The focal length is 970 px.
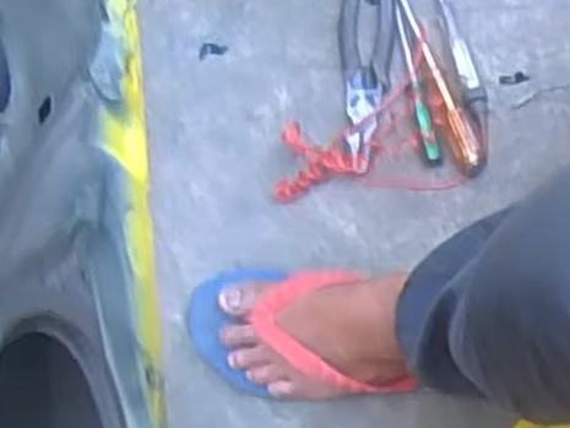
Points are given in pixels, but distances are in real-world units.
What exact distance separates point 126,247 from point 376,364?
32.9 cm

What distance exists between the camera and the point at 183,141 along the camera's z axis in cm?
91.4

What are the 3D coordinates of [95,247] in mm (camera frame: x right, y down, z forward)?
(-84, 15, 474)

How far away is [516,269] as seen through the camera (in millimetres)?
366

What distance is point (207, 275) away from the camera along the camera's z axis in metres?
0.867

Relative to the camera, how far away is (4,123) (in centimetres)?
42.7

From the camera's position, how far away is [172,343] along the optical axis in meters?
0.860

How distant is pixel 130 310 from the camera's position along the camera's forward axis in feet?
1.640

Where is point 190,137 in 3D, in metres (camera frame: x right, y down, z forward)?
(-0.081, -0.068, 0.911)

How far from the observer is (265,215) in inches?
34.90

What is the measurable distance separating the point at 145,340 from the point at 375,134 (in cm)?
39.3

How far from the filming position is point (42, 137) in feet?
1.498

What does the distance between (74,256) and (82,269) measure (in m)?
0.011

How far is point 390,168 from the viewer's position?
84.9 cm

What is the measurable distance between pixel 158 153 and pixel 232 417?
0.813 ft

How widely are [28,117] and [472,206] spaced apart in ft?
1.623

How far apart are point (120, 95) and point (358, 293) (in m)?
0.301

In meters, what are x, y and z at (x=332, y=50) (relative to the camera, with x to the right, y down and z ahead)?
(0.046, -0.151, 0.911)
